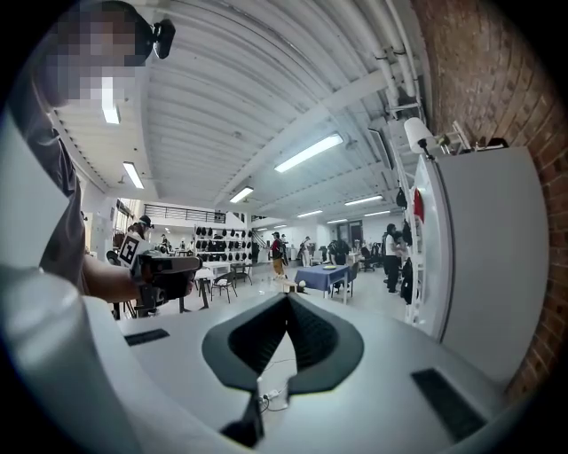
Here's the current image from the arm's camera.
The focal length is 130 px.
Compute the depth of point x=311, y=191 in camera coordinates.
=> 410 cm.
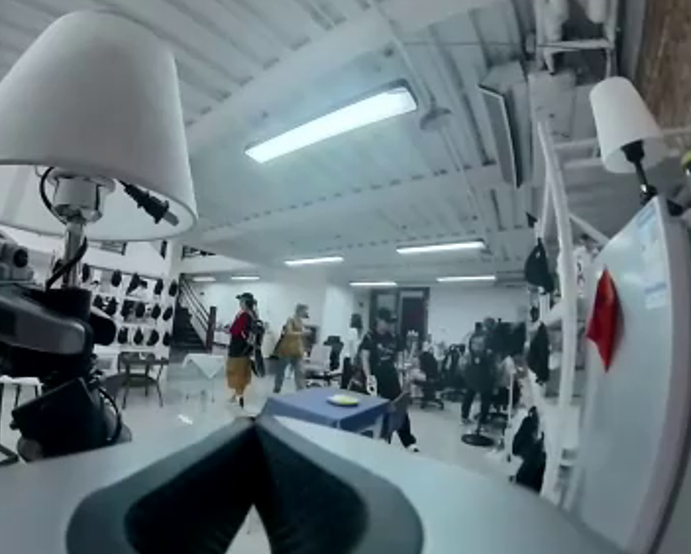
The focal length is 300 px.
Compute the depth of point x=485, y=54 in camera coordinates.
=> 158 cm.
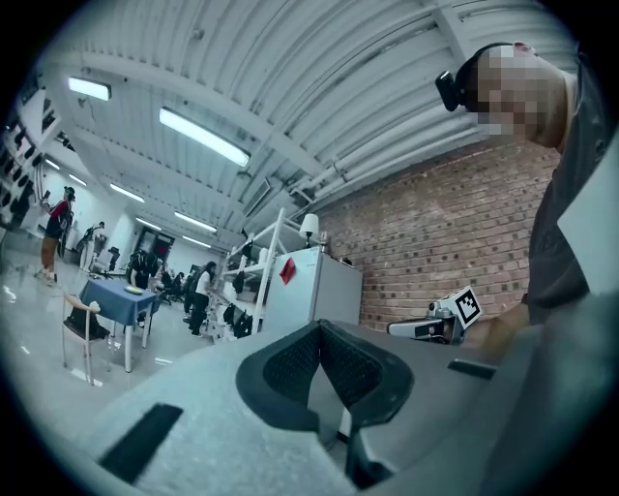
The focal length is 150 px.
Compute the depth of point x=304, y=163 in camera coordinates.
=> 170 cm.
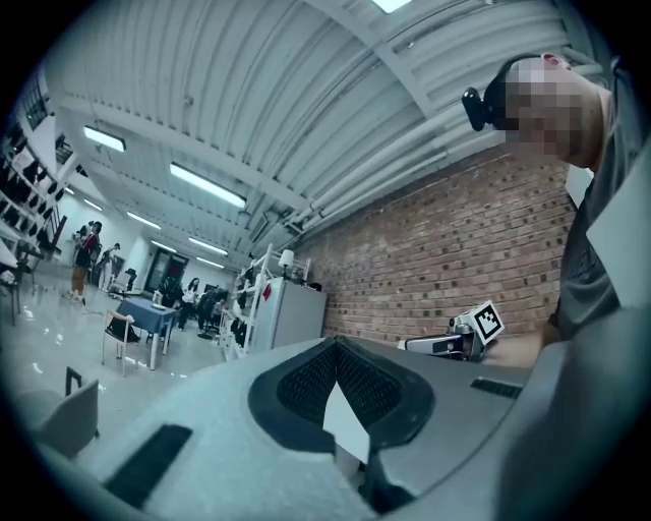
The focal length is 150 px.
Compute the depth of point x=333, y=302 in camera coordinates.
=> 163 cm.
